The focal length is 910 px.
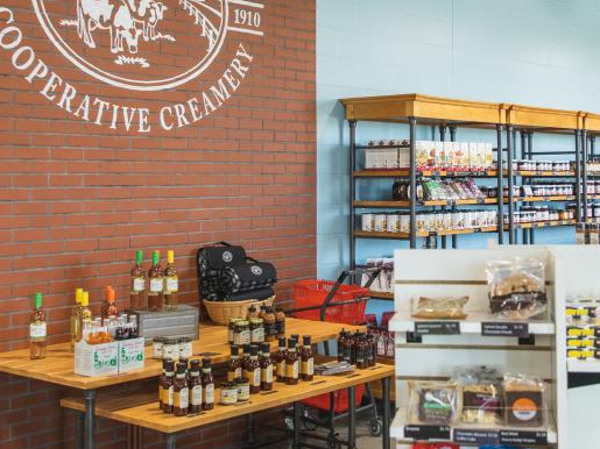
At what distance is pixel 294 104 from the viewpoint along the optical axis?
6335mm

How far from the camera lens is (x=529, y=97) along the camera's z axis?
8.70m

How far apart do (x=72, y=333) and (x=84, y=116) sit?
118 centimetres

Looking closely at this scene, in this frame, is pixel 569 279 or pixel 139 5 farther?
pixel 139 5

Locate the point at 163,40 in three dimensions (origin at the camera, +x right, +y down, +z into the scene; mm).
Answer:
(-817, -1111, 5412)

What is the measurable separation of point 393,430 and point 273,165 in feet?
11.6

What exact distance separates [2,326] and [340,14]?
3346 mm

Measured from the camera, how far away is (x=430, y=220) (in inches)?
265

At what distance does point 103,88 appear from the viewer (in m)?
5.14

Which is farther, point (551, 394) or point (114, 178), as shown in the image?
point (114, 178)

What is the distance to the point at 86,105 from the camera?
5075 mm

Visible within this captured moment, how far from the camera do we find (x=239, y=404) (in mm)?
4349

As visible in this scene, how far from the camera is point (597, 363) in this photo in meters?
2.88

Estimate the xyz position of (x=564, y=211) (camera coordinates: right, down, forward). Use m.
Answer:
(2.50, -0.13, 8.48)

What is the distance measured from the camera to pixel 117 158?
5.25 meters

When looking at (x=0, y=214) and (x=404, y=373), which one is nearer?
(x=404, y=373)

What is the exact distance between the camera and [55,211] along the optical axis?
4980 mm

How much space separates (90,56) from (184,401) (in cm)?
208

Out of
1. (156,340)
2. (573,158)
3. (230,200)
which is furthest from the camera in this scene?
(573,158)

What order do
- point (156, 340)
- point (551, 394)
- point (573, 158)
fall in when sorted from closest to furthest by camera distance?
point (551, 394) → point (156, 340) → point (573, 158)

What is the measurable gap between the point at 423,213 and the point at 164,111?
7.35 feet

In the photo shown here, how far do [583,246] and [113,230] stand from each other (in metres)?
2.90

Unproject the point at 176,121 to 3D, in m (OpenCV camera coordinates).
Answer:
(-0.75, -0.63, 5.54)
